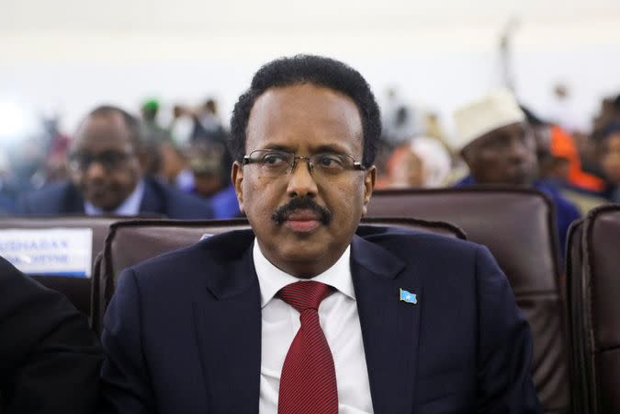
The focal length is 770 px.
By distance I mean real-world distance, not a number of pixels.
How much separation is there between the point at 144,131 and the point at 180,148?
2.06 metres

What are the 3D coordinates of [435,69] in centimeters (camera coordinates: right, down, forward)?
(141, -154, 856)

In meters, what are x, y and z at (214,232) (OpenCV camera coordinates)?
(-0.20, 0.05, 1.61)

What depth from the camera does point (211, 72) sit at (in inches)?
337

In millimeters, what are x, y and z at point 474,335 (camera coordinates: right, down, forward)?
(287, 224, 1346)

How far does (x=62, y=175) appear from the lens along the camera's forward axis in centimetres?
532

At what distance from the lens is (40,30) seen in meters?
8.67

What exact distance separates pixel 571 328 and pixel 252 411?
694mm

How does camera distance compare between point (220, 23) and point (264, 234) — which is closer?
point (264, 234)

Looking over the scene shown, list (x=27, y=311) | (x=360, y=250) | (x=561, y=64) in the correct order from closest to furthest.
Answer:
(x=27, y=311) < (x=360, y=250) < (x=561, y=64)

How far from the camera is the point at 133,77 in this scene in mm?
8548

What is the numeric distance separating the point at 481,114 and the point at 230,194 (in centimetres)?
137

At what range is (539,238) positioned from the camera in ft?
5.91

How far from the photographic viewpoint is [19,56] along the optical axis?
8.57 m

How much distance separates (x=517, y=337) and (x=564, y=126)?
6.68 meters

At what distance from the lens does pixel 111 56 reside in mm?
8611

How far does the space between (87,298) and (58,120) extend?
6764mm

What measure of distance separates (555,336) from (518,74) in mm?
7061

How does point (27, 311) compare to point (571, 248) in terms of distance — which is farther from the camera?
point (571, 248)

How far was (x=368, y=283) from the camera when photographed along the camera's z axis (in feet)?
4.62

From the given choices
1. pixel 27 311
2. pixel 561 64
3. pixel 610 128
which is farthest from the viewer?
pixel 561 64

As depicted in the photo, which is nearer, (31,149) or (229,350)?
(229,350)

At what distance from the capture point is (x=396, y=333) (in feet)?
4.41
